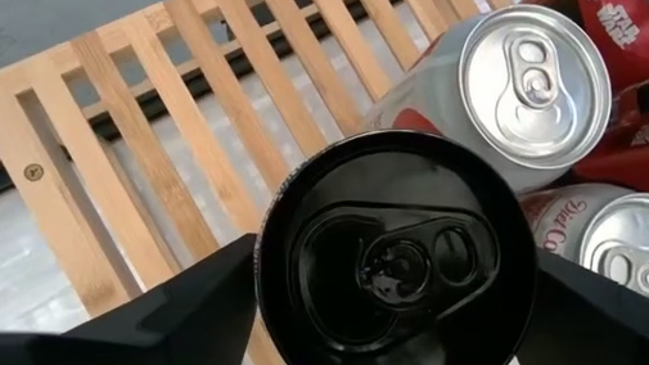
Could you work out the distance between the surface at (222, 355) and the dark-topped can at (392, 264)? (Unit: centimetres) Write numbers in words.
Four centimetres
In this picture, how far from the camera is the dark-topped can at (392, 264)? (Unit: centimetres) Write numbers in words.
Eight centimetres
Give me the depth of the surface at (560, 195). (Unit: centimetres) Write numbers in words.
Fourteen centimetres
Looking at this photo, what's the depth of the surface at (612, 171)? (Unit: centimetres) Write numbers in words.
Seventeen centimetres
